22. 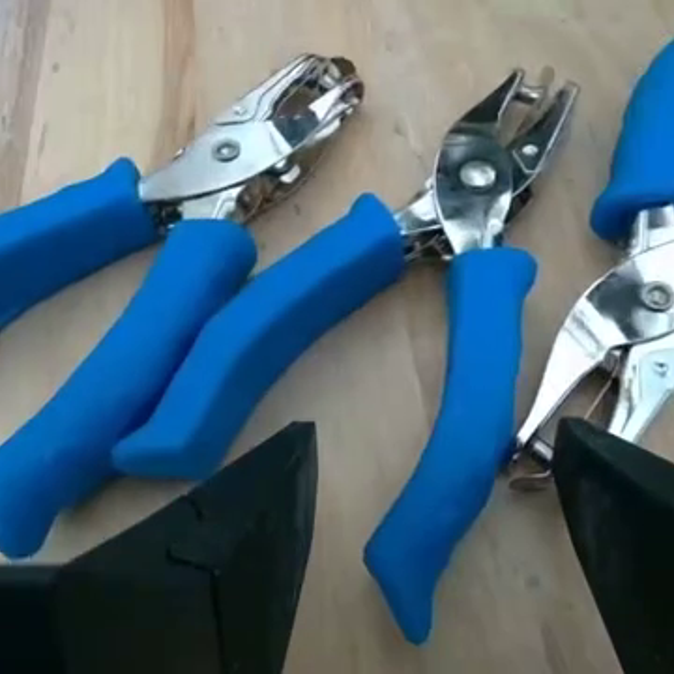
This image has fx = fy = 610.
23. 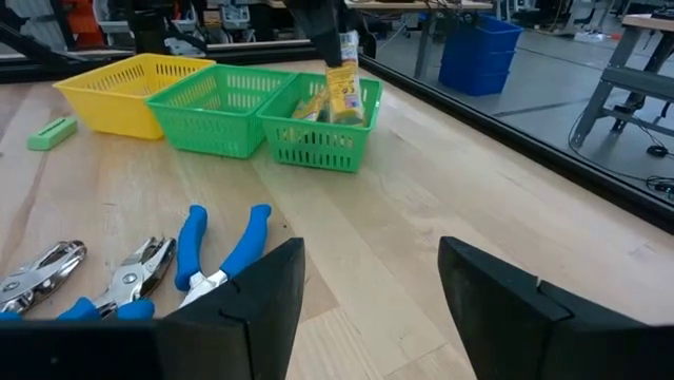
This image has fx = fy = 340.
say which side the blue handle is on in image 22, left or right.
Right
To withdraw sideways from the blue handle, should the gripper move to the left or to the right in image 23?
Right
